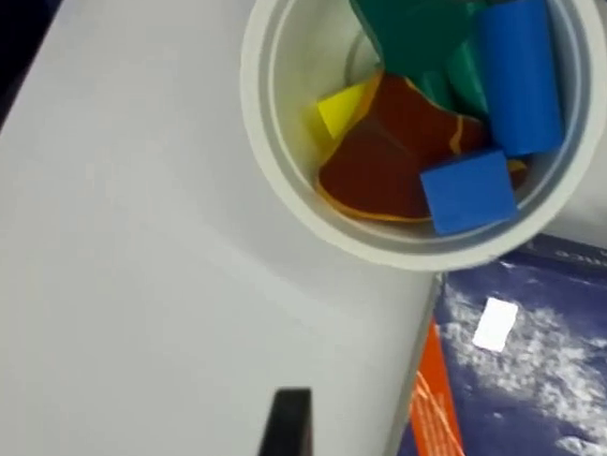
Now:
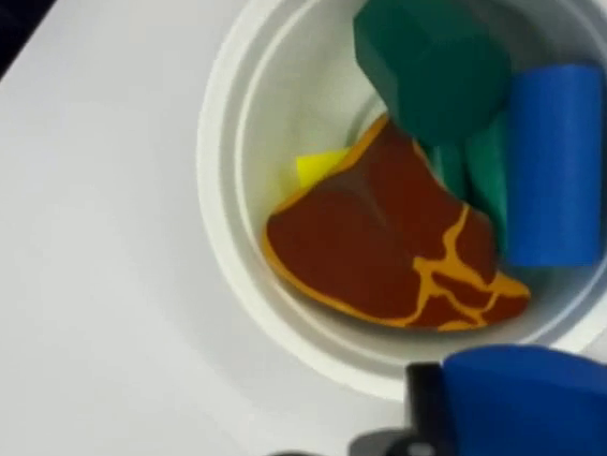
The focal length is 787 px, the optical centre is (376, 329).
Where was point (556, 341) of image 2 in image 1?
[540, 205]
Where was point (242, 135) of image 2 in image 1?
[273, 89]
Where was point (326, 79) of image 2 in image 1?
[323, 24]
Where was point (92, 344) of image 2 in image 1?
[158, 266]
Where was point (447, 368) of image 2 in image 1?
moved
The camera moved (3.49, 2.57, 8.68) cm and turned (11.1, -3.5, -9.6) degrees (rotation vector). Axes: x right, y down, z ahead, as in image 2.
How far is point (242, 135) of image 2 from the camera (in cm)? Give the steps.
Same point in image 1: (273, 89)
Lens distortion: small
Without the rotation = (273, 89) rotated by (-11.1, 3.5, 9.6) degrees = (352, 239)
Disparity in x = 352 − 242 = 110 px
Pixels from centre = 352 − 376 = -24 px
Depth = (focal length × move right − pixels from centre × move ahead) ÷ disparity = (787 × 3.49 − (-24) × 8.68) ÷ 110 = (2746.63 − (-208.32)) ÷ 110 = 2954.95 ÷ 110 = 26.9 cm
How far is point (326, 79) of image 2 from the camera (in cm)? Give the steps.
Same point in image 1: (323, 24)
Lens distortion: small
Without the rotation = (323, 24) rotated by (-11.1, 3.5, 9.6) degrees = (409, 188)
Disparity in y = 188 − 79 = 109 px
Pixels from centre = 188 − 329 = -141 px
Depth = (focal length × move down − pixels from centre × move ahead) ÷ disparity = (787 × 2.57 − (-141) × 8.68) ÷ 109 = (2022.59 − (-1223.88)) ÷ 109 = 3246.47 ÷ 109 = 29.8 cm
